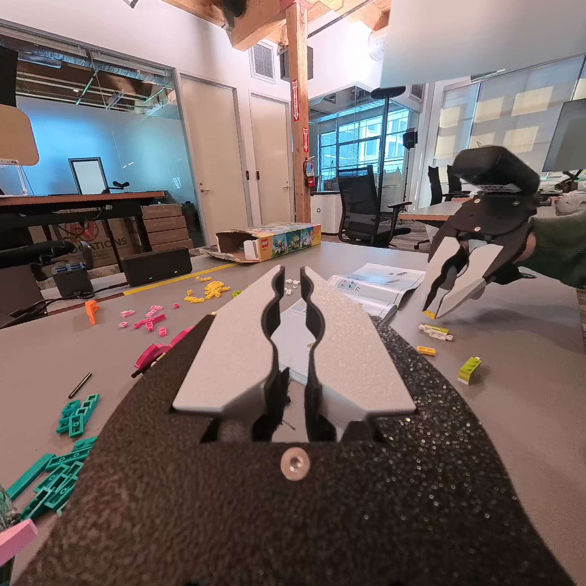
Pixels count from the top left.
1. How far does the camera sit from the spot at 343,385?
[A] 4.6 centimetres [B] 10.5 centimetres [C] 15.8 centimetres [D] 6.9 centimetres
D
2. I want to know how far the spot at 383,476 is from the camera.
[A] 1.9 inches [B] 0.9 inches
A
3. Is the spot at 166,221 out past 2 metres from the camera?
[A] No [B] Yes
B
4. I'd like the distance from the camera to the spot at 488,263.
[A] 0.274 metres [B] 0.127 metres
A
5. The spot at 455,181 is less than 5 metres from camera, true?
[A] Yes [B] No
A
